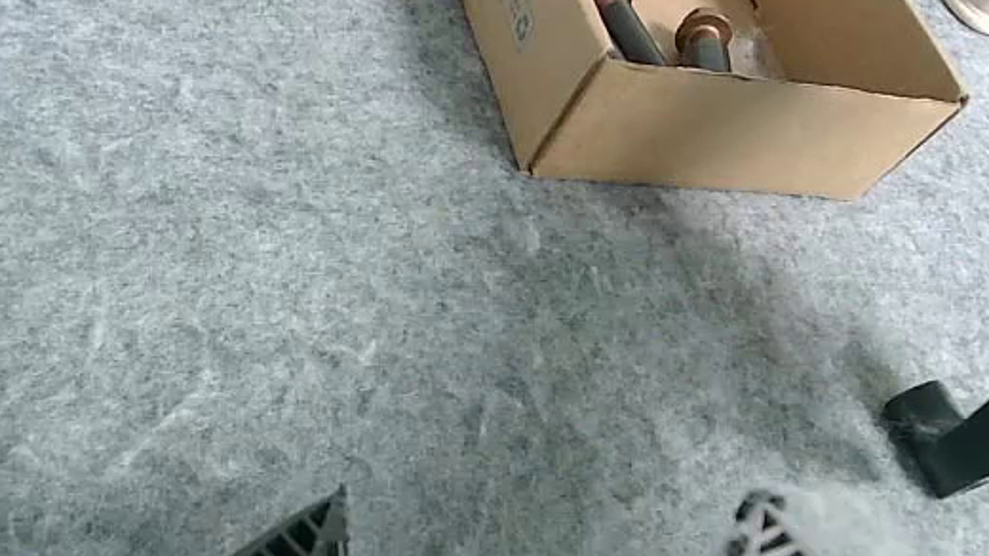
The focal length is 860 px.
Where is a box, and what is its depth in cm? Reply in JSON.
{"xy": [708, 122], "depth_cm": 26.7}
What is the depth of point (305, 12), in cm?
27.7
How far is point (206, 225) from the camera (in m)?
0.224
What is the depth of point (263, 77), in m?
0.257
